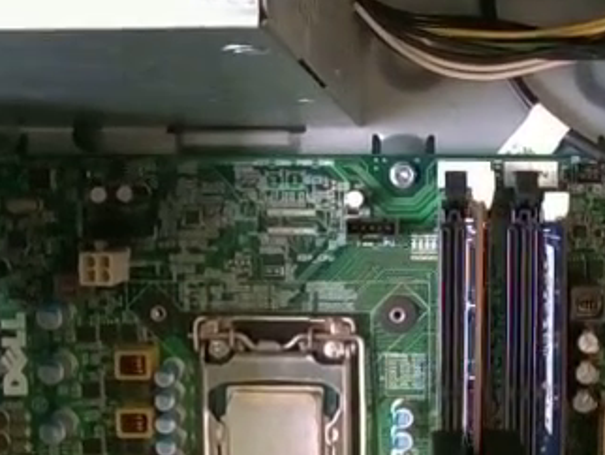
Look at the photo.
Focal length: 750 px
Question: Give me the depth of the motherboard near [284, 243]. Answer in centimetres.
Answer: Somewhere near 23.5 centimetres.

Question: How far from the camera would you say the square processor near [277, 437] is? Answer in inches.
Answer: Close to 9.2 inches.

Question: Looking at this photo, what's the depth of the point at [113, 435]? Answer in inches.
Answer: I'd say 9.7 inches.

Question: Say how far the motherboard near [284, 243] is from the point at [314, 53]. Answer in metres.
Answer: Approximately 0.109 metres.

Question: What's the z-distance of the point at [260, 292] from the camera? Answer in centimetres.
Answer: It's 23.7 centimetres away.

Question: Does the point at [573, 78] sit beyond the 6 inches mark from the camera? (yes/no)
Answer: Yes

